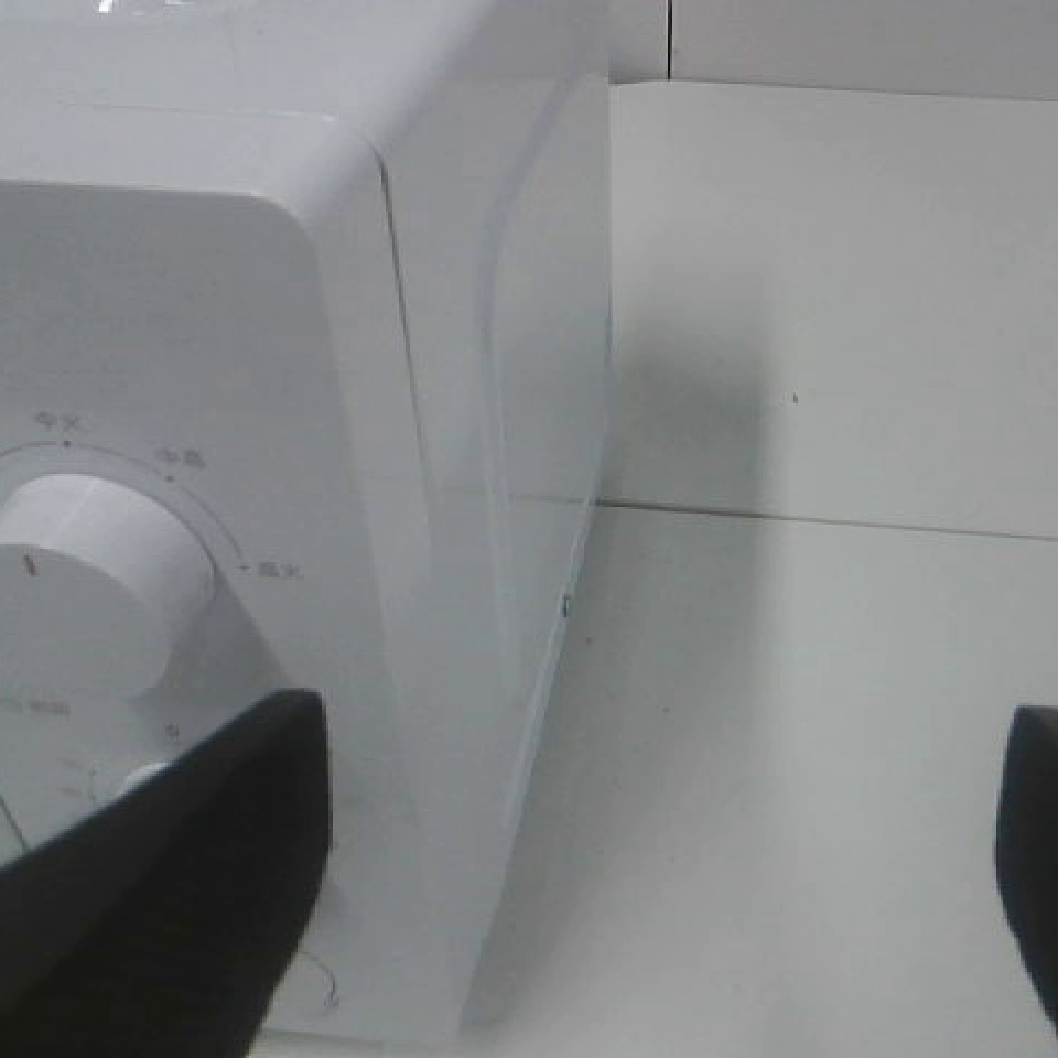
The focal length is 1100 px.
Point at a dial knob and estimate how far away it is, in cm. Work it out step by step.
Location: (89, 578)
Endpoints: (92, 477), (92, 693)
Size in the image = 693 - 477 = 216 px
Real size: about 3.8 cm
Distance = focal length * real size / size in the image = 1100 * 3.8 / 216 = 19.4 cm
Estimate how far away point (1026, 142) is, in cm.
87.9
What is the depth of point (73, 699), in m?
0.218
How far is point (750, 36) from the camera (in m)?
0.867
